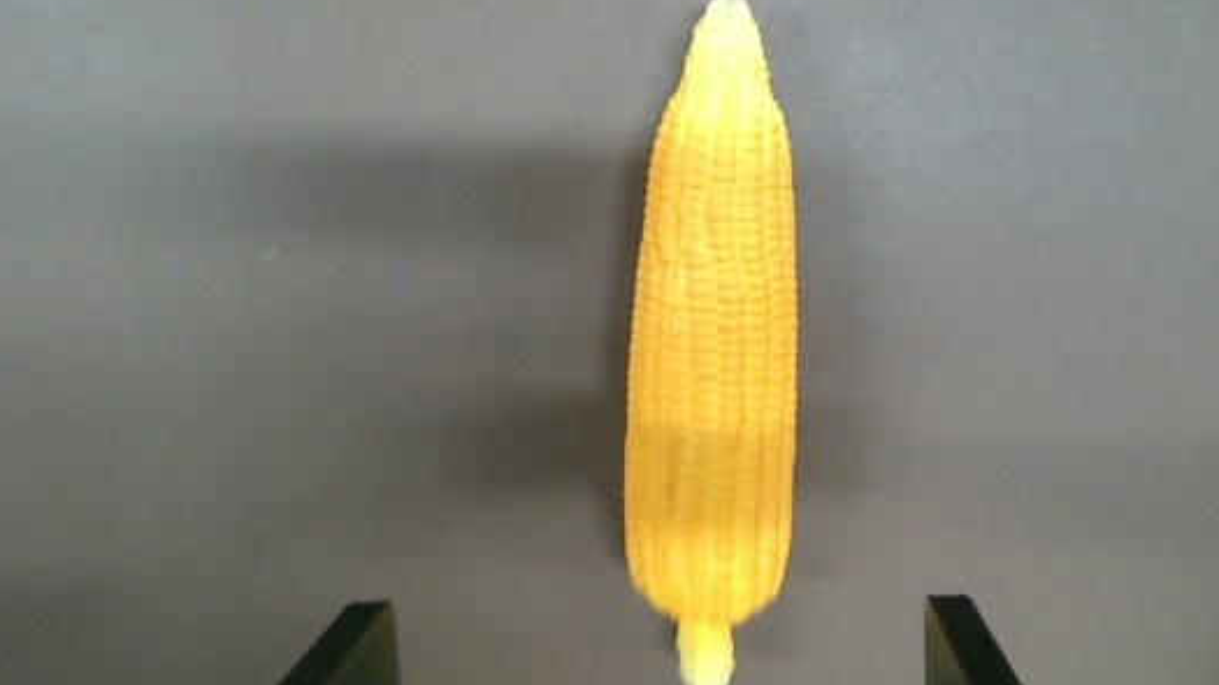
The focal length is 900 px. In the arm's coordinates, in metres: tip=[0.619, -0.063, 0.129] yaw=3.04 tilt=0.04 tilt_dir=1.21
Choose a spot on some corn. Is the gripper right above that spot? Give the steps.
Corn: at (711, 395)
Going straight down, the gripper lands at: (683, 460)
Offset right in the picture ≈ 0.008 m
Offset up in the picture ≈ 0.018 m
Picture right, in the arm's axes = (cos(yaw), sin(yaw)) = (cos(3.04), sin(3.04)) = (-0.995, 0.101)
Picture up, in the arm's axes = (-sin(yaw), cos(yaw)) = (-0.101, -0.995)
Move = offset right × picture right + offset up × picture up = 0.008 × (-0.995, 0.101) + 0.018 × (-0.101, -0.995) = (-0.010, -0.017) m
Goal = tip + move = (0.619, -0.063) + (-0.010, -0.017) = (0.609, -0.080) m
Distance to move = √((-0.010)² + (-0.017)²) = 0.01972 m
Lined up (within 0.02 m)? 0.01972 < 0.02, so yes
